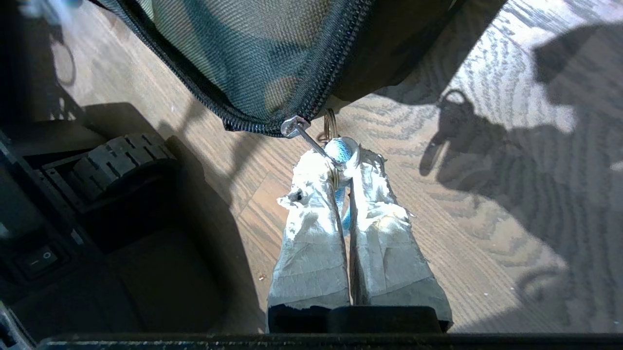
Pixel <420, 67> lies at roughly 11 inches from the camera.
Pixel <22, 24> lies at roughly 24 inches from the camera.
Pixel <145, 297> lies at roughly 16 inches from the camera.
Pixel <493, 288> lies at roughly 12 inches from the camera.
